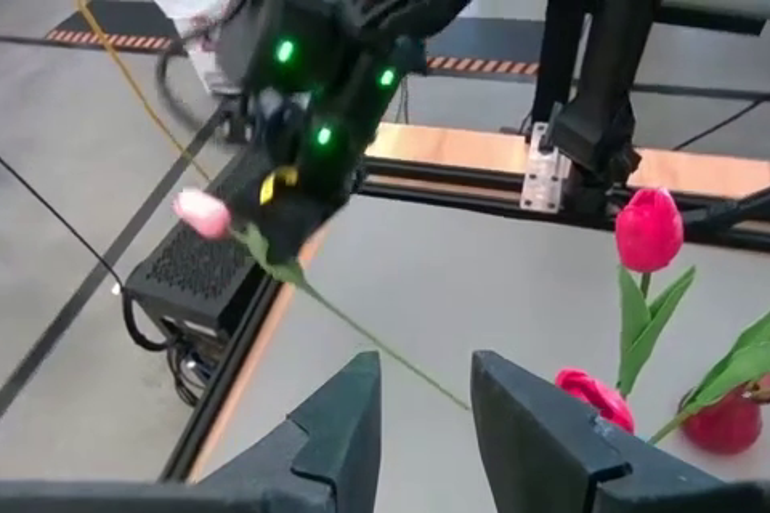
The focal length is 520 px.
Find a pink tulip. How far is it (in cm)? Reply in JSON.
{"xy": [648, 226], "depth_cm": 26.0}
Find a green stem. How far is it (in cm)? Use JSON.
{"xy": [340, 315], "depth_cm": 63.0}
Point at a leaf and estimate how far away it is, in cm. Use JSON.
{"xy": [637, 355], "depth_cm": 32.7}
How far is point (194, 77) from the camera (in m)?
2.58
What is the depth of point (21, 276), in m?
1.89
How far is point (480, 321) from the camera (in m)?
0.62
